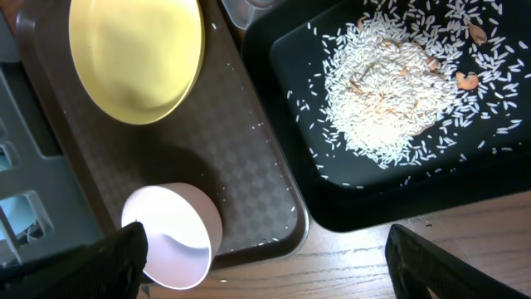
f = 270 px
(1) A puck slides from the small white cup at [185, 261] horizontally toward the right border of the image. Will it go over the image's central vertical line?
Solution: yes
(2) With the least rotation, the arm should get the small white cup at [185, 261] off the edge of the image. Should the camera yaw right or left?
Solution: right
